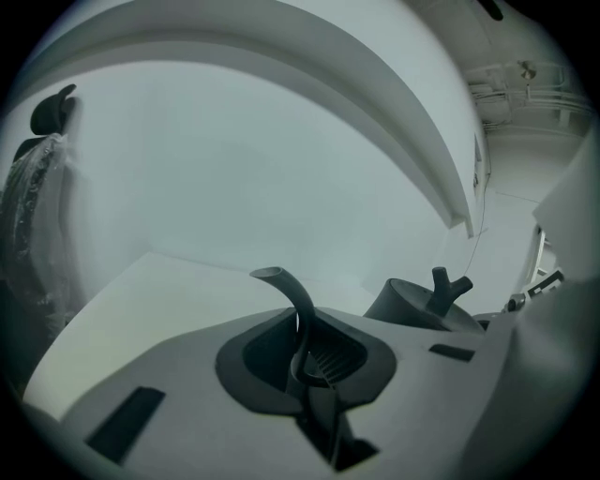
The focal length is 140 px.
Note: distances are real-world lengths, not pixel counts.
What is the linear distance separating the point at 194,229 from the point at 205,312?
0.229 meters

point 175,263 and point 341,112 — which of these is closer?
point 175,263

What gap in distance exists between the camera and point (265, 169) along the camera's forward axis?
0.351 meters

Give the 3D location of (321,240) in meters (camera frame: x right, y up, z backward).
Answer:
(0.067, -0.005, -0.476)

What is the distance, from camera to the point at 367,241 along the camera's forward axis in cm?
56.1

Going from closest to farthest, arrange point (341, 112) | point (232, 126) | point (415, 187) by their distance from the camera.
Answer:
1. point (232, 126)
2. point (341, 112)
3. point (415, 187)

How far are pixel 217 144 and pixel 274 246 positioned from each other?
0.321 m

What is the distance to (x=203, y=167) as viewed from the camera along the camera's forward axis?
29.2 cm

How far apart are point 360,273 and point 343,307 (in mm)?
251

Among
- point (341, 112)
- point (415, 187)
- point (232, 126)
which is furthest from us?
point (415, 187)

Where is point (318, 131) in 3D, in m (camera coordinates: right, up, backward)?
(0.051, 0.327, -0.367)

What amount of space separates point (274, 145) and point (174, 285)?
41.5cm

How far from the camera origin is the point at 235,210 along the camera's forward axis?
13.96 inches

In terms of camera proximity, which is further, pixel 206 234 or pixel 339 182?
pixel 339 182

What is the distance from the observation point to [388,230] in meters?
0.591

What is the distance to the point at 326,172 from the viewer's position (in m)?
0.414

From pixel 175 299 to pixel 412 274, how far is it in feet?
3.955

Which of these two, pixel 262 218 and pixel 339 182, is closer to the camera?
pixel 262 218

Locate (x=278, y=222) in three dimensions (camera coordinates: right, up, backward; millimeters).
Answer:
(-66, 48, -407)

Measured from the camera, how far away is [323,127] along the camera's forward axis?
36.8 cm

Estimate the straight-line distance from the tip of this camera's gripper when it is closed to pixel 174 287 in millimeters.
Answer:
295

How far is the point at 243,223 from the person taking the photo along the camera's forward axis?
371mm

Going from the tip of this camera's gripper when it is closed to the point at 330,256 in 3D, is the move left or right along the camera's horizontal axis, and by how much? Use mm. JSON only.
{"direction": "right", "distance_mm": 99}

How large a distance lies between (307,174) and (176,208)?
1.235ft

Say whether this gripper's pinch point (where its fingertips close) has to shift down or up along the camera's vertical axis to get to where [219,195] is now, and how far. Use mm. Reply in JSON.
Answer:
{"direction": "up", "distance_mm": 167}

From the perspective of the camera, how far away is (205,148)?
0.916 feet

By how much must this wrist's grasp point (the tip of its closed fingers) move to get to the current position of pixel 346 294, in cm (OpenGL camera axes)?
(15.9, -15.5, -38.1)
